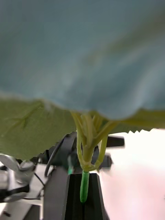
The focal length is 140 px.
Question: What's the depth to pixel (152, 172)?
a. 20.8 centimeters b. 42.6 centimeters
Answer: b

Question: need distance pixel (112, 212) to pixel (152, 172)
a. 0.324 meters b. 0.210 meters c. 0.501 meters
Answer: b

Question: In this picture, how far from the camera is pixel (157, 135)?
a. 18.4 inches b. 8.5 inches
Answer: a

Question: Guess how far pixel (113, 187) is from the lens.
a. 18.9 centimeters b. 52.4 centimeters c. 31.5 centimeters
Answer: b

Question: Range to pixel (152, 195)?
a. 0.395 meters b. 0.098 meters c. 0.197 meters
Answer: a

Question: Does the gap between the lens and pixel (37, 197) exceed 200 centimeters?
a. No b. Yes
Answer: b

